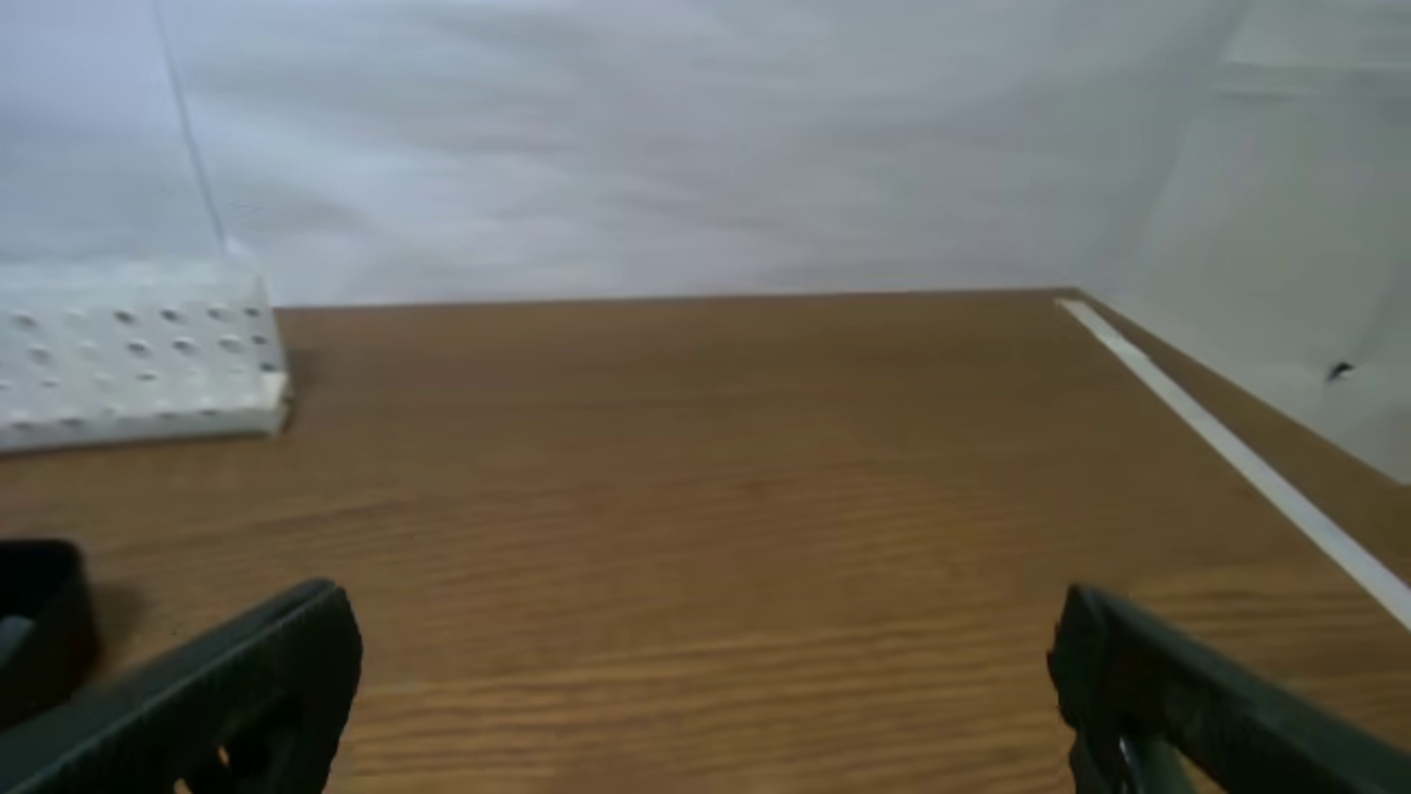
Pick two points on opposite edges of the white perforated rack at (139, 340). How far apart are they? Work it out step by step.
Actual span: about 9.9 cm
Opposite edges: (144, 263), (144, 437)
Span in pixels = 437 - 263 = 174 px
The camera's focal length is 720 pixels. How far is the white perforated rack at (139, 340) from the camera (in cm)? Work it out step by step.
Depth = focal length * actual span / span in pixels = 720 * 9.9 / 174 = 41.0 cm
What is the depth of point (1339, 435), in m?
0.94
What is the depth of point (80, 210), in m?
0.51
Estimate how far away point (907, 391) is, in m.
0.52
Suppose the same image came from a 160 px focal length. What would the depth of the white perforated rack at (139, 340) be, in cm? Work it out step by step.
Depth = focal length * actual span / span in pixels = 160 * 9.9 / 174 = 9.1 cm
